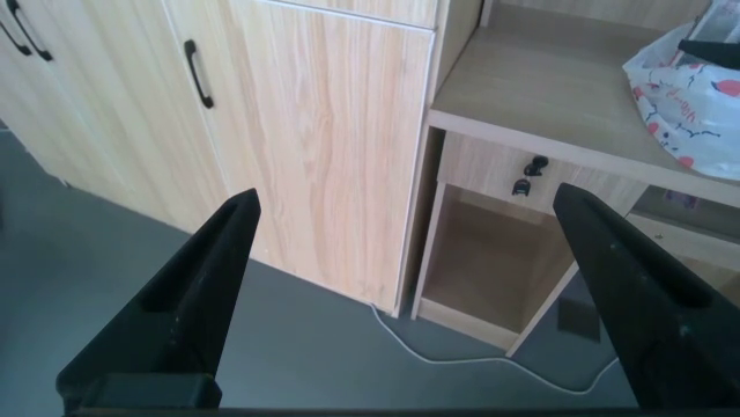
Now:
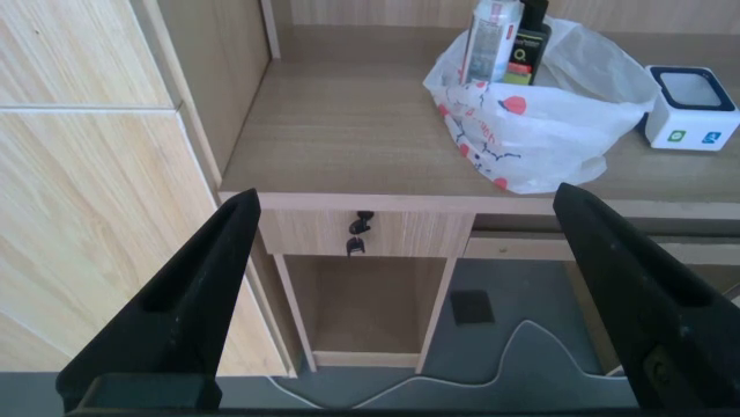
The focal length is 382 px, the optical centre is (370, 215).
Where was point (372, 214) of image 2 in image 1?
[547, 164]
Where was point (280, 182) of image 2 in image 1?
[480, 114]
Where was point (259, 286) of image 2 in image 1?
[413, 210]
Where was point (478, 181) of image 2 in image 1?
[661, 155]
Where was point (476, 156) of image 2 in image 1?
[666, 135]
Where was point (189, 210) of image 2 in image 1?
[398, 119]
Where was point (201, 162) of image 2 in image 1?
[429, 80]
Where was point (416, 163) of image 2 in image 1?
[602, 129]
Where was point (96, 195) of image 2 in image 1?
[336, 92]
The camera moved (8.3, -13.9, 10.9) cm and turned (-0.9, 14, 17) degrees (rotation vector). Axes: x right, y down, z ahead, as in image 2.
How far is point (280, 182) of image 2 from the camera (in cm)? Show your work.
Same point in image 1: (480, 114)
Lens distortion: small
With the camera's turn undone = (480, 114) rotated by (0.9, -14, -17) degrees = (351, 97)
Parallax in y = 97 − 182 = -85 px
Pixels from centre = 97 − 215 = -118 px
Depth = (focal length × move down − pixels from centre × move ahead) / parallax = (382 × (-13.9) − (-118) × 10.9) / (-85) = (-5309.8 − (-1286.2)) / (-85) = -4023.6 / (-85) = 47.3 cm
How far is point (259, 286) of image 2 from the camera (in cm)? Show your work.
Same point in image 1: (413, 210)
Lens distortion: small
With the camera's turn undone = (413, 210) rotated by (0.9, -14, -17) degrees = (316, 205)
Parallax in y = 205 − 286 = -81 px
Pixels from centre = 205 − 215 = -10 px
Depth = (focal length × move down − pixels from centre × move ahead) / parallax = (382 × (-13.9) − (-10) × 10.9) / (-81) = (-5309.8 − (-109)) / (-81) = -5200.8 / (-81) = 64.2 cm
